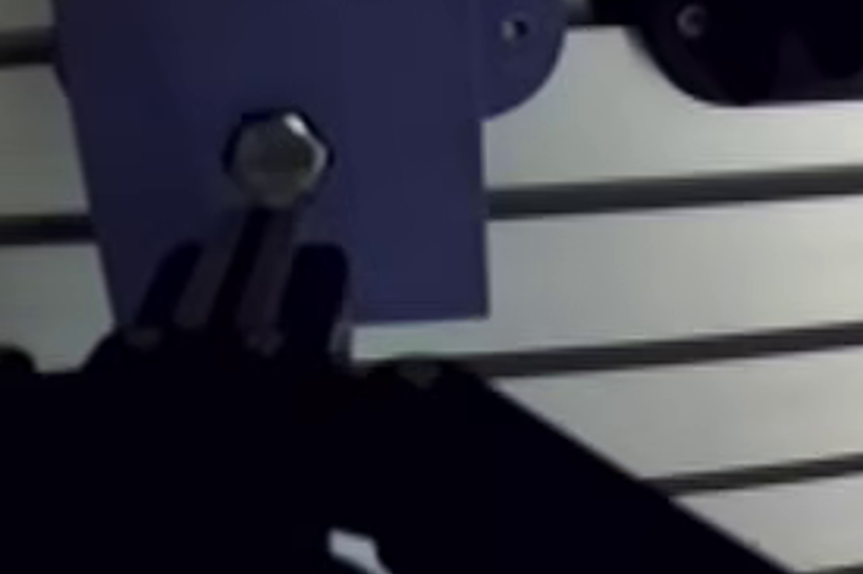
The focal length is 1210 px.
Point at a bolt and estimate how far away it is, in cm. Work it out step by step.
Position in the image: (277, 148)
Opposite edges: (243, 123), (309, 190)
Apparent span = sqrt((309 - 243)^2 + (190 - 123)^2) = 94 px
True span ≈ 1.7 cm
Distance from the camera = focal length * true span / apparent span = 1210 * 1.7 / 94 = 21.9 cm
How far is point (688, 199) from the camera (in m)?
0.309
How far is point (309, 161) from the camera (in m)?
0.215
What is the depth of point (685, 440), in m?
0.340
